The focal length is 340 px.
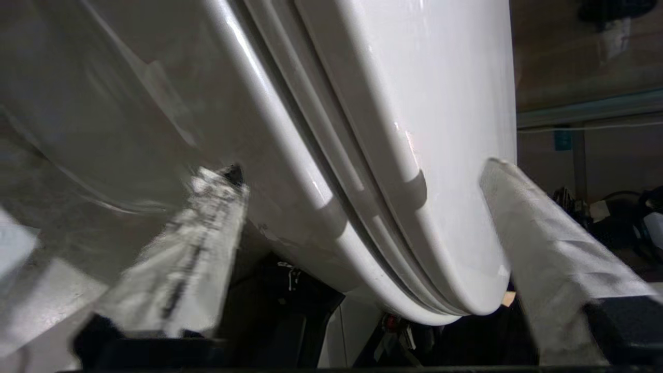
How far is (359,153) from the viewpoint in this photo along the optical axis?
0.140m

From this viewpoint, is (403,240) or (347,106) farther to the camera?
(403,240)

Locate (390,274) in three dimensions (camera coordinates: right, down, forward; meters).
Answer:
(0.032, 0.046, 0.190)

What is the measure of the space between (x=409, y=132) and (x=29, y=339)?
1.599 ft

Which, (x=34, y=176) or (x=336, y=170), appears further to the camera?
(x=34, y=176)

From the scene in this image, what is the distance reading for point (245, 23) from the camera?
0.366 ft

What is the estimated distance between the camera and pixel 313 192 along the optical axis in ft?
0.487

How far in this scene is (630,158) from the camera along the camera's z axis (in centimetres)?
100.6

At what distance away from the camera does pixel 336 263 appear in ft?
0.602

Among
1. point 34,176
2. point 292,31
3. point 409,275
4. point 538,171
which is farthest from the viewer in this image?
point 538,171

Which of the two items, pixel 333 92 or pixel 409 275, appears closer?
pixel 333 92

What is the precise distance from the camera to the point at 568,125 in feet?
3.430

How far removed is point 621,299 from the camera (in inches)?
2.84

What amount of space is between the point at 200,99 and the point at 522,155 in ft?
4.074

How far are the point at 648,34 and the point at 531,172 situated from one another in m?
0.578

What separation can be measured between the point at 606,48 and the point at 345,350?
1.392 metres

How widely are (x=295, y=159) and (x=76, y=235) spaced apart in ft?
1.416

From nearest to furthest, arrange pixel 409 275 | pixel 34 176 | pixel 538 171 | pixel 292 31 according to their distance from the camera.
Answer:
pixel 292 31, pixel 409 275, pixel 34 176, pixel 538 171

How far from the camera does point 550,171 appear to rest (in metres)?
1.125

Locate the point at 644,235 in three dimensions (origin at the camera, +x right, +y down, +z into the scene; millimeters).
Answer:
(488, 68, 523)

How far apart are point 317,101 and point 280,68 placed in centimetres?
1.8

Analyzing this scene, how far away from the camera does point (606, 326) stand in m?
0.069

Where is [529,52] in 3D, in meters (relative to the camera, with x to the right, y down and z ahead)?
(0.762, -0.547, 1.298)
